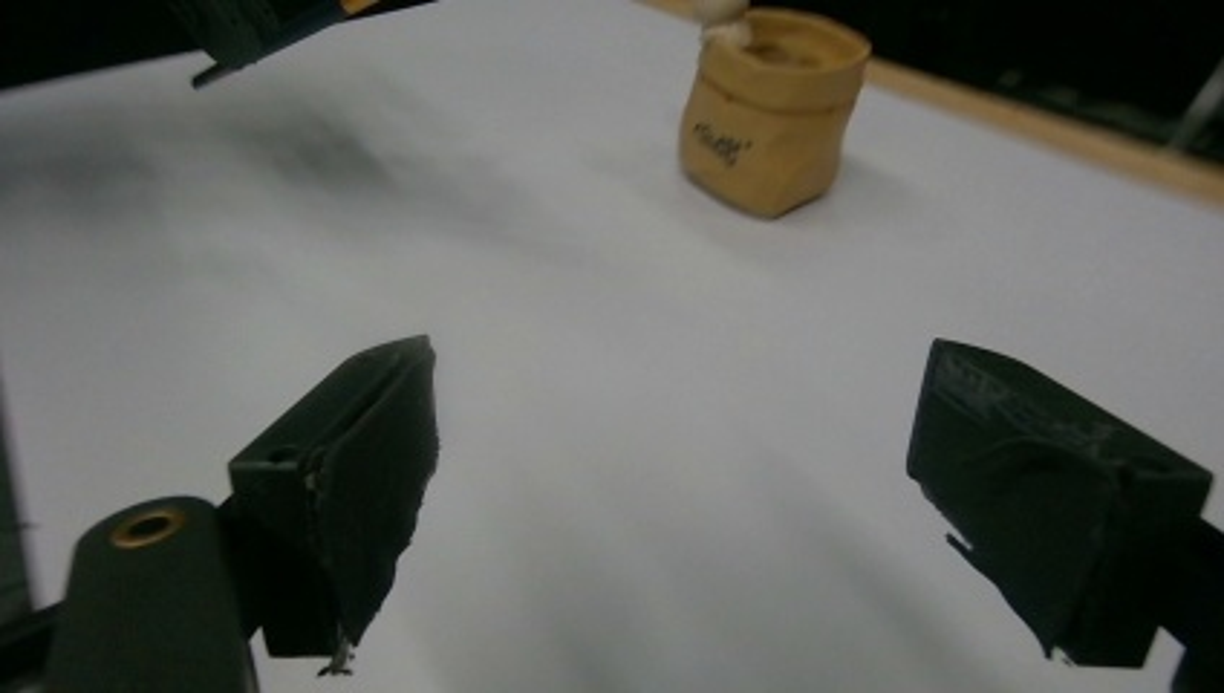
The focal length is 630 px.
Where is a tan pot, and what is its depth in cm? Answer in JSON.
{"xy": [772, 111], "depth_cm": 28.1}
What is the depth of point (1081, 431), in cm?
6.8
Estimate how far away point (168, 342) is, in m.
0.26
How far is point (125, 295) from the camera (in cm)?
28.1
